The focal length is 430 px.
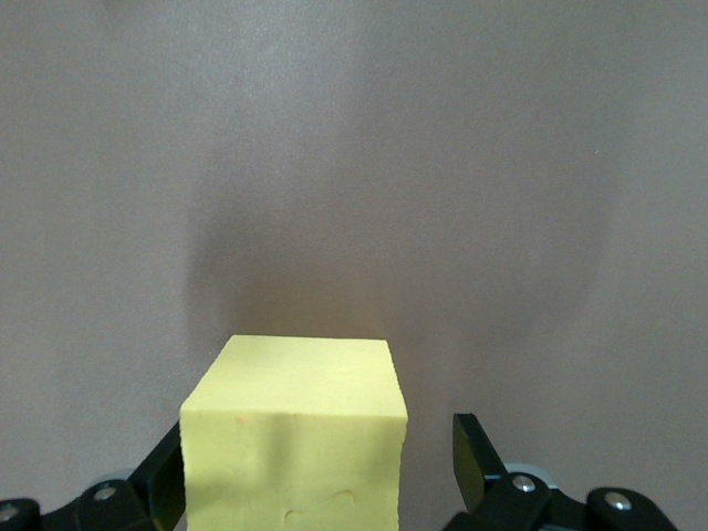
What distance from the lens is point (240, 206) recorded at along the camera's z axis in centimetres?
16.1

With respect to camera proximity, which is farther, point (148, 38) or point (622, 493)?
point (148, 38)

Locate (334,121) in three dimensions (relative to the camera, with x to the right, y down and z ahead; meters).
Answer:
(-0.008, -0.054, 0.157)

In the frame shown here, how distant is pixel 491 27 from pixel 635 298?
0.398 feet

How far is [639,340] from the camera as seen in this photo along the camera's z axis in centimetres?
17.9

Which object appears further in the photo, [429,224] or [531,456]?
[531,456]

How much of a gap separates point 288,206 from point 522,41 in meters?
0.105

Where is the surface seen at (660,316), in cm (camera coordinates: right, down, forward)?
(12.7, 2.1, 17.7)

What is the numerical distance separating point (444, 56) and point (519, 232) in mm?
72

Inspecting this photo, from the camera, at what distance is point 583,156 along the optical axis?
163 millimetres

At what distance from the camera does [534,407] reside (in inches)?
7.16

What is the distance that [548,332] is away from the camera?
17.6 cm

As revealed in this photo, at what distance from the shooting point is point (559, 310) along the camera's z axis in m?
0.174

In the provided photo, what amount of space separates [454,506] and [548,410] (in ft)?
0.193

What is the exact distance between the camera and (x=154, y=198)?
15.9 centimetres

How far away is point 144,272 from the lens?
163 millimetres

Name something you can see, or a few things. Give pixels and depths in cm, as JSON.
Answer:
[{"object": "yellow cube", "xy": [293, 443], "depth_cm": 11.1}]

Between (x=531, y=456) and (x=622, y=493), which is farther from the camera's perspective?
(x=531, y=456)
